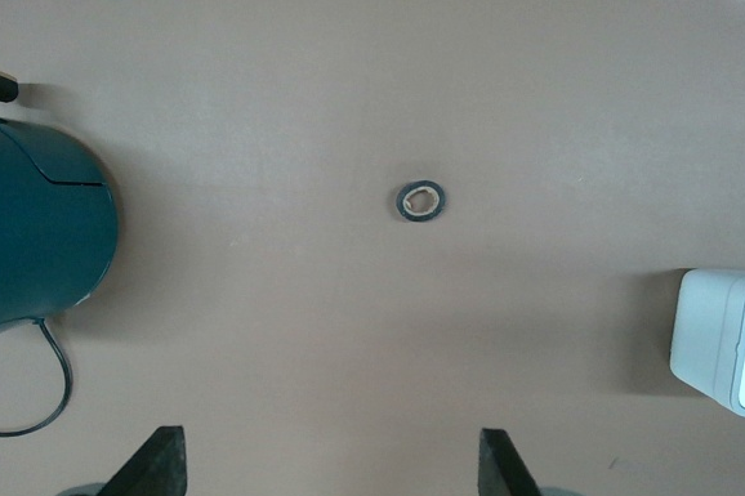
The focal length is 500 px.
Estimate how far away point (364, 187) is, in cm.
60.2
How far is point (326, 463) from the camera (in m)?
0.651
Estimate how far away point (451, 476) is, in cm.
65.4
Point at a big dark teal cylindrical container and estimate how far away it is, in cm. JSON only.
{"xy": [31, 209], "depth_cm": 44.7}
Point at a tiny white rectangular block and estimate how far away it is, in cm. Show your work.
Location: (722, 340)
Edge pixels: (721, 271), (721, 403)
Size in pixels = 403 - 271 = 132 px
True size ≈ 14.7 cm
Distance from the camera = focal length × true size / size in pixels = 500 × 14.7 / 132 = 55.7 cm
